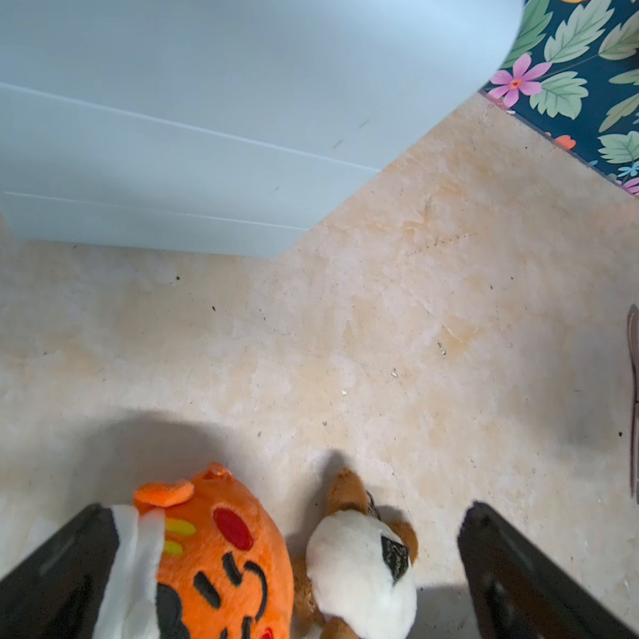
gripper advance needed to reach the dog plush located at x=352, y=578 - 4.5 cm.
L/R of the dog plush located at x=352, y=578 w.r.t. gripper - Right.
vertical error from the tool axis to the dog plush located at x=352, y=578, wrist view - Down: 10.5 cm.
